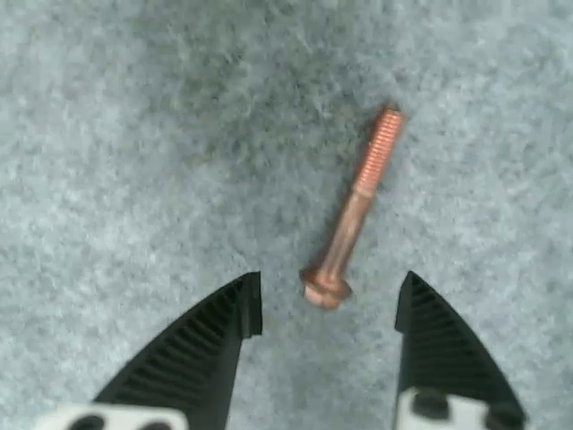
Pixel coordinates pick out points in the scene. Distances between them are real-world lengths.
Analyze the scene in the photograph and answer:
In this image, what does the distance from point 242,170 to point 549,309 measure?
139 mm

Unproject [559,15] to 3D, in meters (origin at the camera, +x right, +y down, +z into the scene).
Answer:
(0.092, -0.067, 0.134)

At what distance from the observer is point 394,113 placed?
0.14 meters

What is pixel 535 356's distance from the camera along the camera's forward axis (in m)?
0.18

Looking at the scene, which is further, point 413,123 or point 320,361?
point 320,361

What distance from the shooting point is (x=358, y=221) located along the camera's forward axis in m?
0.15

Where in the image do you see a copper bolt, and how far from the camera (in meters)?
(351, 212), 0.148 meters

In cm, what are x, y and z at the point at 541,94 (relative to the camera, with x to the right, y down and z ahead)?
(9.0, -4.2, 14.2)

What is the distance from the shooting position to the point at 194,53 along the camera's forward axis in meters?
0.14

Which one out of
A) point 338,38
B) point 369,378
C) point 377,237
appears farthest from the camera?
point 369,378

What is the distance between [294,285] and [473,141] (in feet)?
0.29

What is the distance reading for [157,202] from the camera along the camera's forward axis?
15.5cm

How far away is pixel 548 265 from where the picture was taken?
0.16m

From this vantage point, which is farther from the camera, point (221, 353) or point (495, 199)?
point (495, 199)

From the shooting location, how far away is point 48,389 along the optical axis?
18.4 cm

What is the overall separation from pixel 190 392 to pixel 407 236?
10.5cm

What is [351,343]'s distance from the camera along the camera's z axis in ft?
0.57

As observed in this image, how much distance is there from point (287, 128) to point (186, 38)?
0.04 metres
